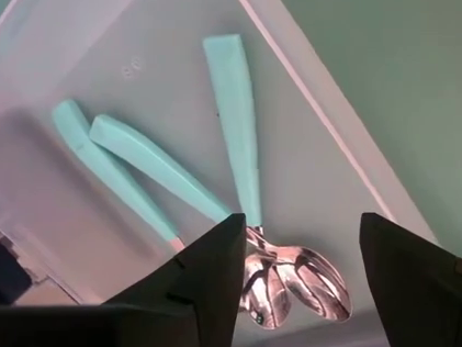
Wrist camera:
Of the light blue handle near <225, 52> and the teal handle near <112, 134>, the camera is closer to the light blue handle.
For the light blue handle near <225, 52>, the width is 17 mm.
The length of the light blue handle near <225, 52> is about 105 mm.
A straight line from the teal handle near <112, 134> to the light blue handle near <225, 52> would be 86 mm long.
